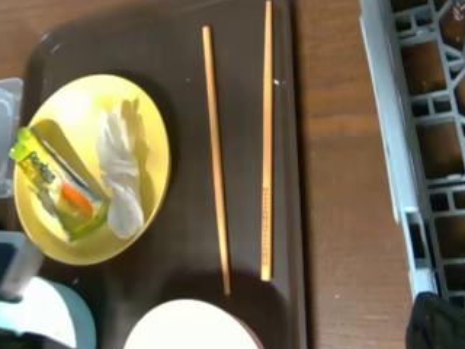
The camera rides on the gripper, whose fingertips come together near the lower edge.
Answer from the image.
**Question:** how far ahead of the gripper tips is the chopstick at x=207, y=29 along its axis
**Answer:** Looks like 377 millimeters.

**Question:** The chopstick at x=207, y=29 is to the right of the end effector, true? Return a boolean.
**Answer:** True

